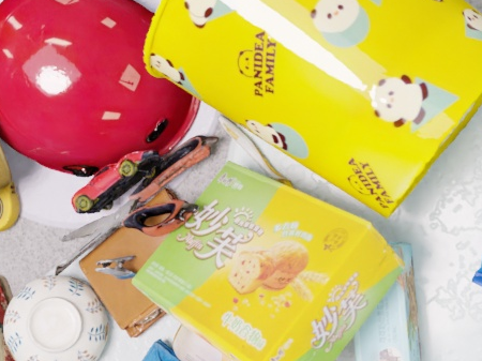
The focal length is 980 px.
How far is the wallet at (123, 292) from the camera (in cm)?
103.4
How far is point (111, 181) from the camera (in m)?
0.99
